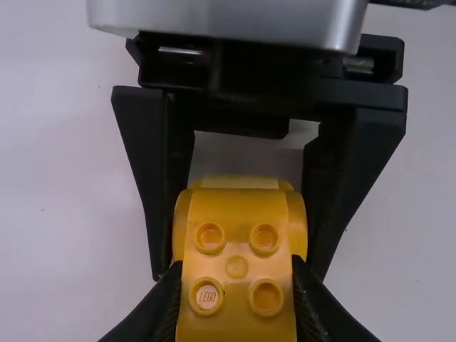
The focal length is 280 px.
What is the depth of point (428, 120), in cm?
17.3
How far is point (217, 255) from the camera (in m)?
0.08
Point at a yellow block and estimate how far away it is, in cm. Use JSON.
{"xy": [236, 236], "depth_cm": 8.6}
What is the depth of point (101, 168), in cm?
16.0
